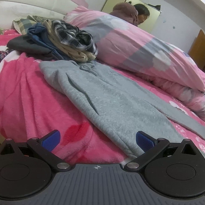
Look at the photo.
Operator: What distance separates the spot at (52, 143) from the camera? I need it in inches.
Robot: About 4.5 inches
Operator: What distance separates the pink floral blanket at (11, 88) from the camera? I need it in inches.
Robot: About 7.4 inches
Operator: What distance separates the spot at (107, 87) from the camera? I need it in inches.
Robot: About 12.5 inches
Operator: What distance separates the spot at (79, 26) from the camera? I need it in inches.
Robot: About 22.6 inches
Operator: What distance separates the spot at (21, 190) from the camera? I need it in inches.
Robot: About 1.2 inches
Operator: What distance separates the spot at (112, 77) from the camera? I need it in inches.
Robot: About 17.3 inches
